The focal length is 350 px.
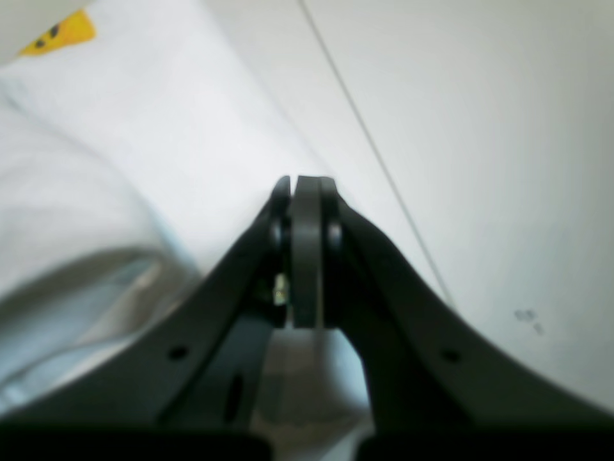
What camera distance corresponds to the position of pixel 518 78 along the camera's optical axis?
196 millimetres

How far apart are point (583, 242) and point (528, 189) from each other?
4.4 centimetres

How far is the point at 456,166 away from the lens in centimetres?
18.8

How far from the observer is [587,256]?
0.192m

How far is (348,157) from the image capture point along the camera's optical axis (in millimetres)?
182

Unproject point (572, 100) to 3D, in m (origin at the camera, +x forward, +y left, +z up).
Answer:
(0.200, -0.155, 0.076)

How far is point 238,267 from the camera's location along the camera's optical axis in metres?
0.080

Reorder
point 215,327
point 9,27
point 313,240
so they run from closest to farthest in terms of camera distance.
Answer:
point 215,327
point 313,240
point 9,27

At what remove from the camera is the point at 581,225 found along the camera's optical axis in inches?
7.60

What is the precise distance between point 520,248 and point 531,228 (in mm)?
13

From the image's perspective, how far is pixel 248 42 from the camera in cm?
17.8

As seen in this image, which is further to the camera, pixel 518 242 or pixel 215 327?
pixel 518 242

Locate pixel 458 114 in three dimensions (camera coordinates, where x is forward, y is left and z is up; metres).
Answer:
(0.190, -0.083, 0.063)

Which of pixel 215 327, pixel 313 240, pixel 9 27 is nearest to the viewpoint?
pixel 215 327

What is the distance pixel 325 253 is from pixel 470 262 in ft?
0.406

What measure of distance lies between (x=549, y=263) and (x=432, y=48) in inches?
5.29

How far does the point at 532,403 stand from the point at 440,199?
0.491 ft

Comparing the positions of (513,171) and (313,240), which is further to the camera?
(513,171)

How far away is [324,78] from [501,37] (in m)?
0.107

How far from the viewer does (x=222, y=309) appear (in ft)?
0.223

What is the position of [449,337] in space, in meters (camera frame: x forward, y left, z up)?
(0.060, -0.024, -0.018)

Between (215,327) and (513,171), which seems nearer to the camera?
(215,327)

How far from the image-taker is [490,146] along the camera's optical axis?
0.626ft
